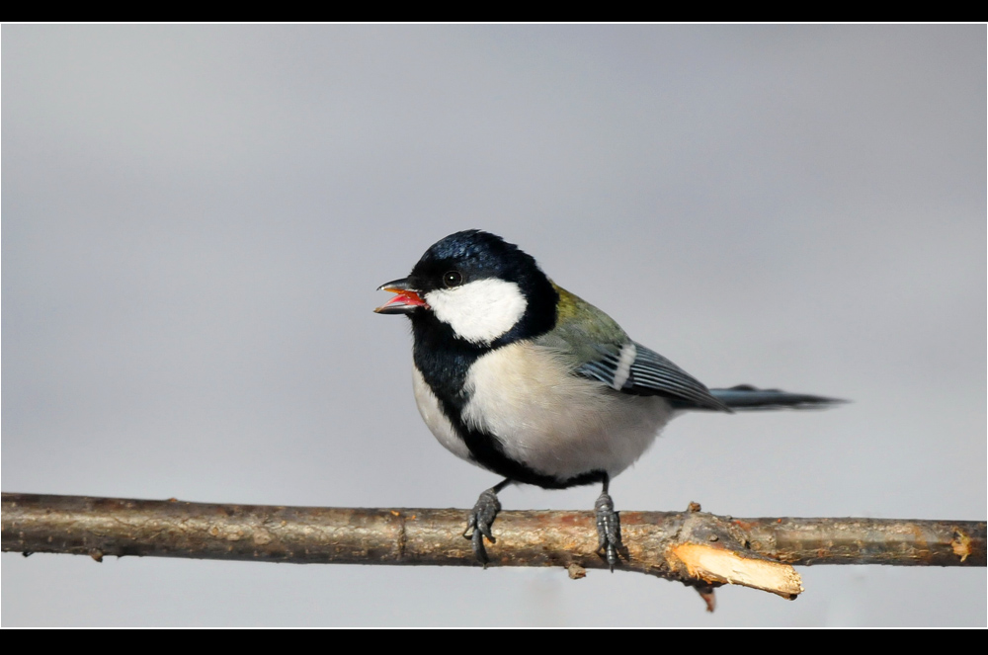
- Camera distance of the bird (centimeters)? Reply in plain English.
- It's 29.7 cm away.
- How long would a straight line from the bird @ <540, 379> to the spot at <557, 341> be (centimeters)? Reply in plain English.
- Straight line: 1.5 cm.
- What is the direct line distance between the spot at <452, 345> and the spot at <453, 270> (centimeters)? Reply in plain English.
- About 2.0 cm.
